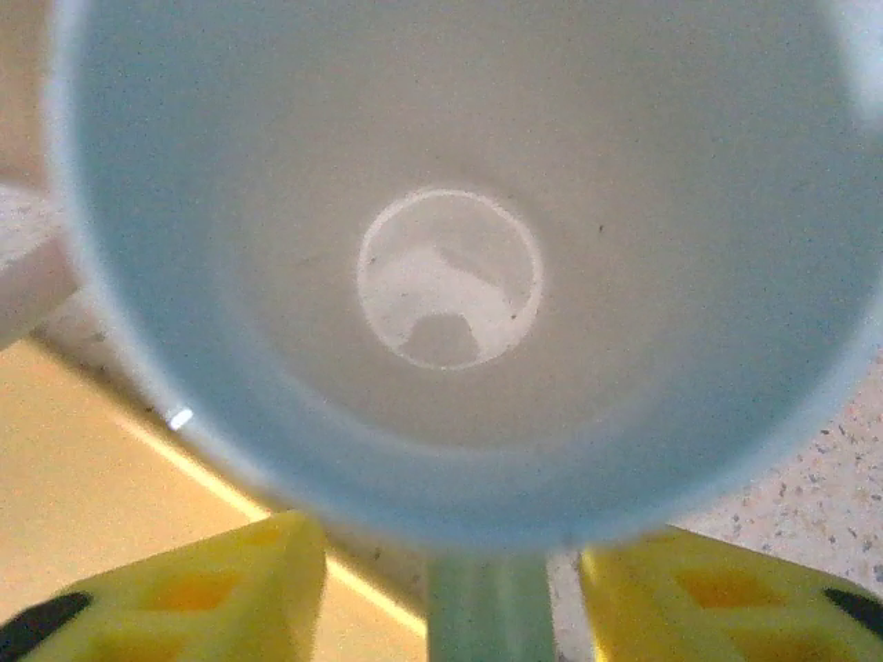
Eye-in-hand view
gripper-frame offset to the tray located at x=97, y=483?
Left: 9.2 centimeters, down: 2.4 centimeters, forward: 4.0 centimeters.
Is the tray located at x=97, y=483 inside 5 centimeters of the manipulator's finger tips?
No.
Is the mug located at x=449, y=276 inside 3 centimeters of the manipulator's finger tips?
No.
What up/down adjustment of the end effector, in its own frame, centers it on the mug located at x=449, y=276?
Up: 2.4 centimeters.
